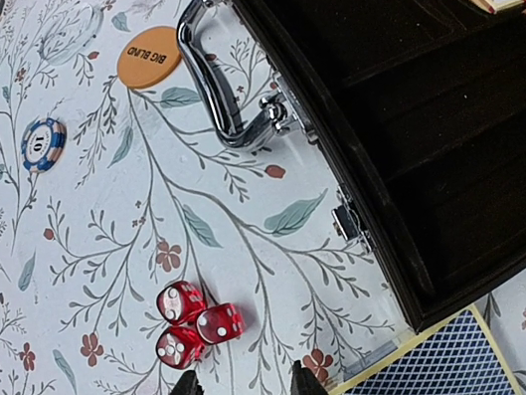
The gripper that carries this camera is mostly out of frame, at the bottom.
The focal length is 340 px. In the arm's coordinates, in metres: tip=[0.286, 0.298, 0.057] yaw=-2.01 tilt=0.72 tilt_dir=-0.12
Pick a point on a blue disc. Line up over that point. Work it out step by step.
Blue disc: pixel (45, 137)
Going straight down, the gripper lands at: (277, 353)
Gap right in the picture ≈ -0.153 m
Gap up in the picture ≈ 0.128 m
Picture right, in the arm's axes = (cos(yaw), sin(yaw)) = (cos(-2.01), sin(-2.01)) = (-0.425, -0.905)
Picture up, in the arm's axes = (-sin(yaw), cos(yaw)) = (0.905, -0.425)
Move = gap right · picture right + gap up · picture up = -0.153 · (-0.425, -0.905) + 0.128 · (0.905, -0.425) = (0.181, 0.084) m
New position = tip + move = (0.286, 0.298) + (0.181, 0.084) = (0.467, 0.382) m
Length of the move = √(0.181² + 0.084²) = 0.200 m
Lined up to begin with (within 0.02 m)? 0.200 ≥ 0.02, so no
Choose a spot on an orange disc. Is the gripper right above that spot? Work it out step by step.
Orange disc: pixel (151, 57)
Going straight down, the gripper lands at: (277, 353)
Gap right in the picture ≈ -0.070 m
Gap up in the picture ≈ 0.169 m
Picture right, in the arm's axes = (cos(yaw), sin(yaw)) = (cos(-2.01), sin(-2.01)) = (-0.425, -0.905)
Picture up, in the arm's axes = (-sin(yaw), cos(yaw)) = (0.905, -0.425)
Move = gap right · picture right + gap up · picture up = -0.070 · (-0.425, -0.905) + 0.169 · (0.905, -0.425) = (0.183, -0.008) m
New position = tip + move = (0.286, 0.298) + (0.183, -0.008) = (0.469, 0.290) m
Length of the move = √(0.183² + (-0.008)²) = 0.183 m
Lined up (within 0.02 m)? 0.183 ≥ 0.02, so no
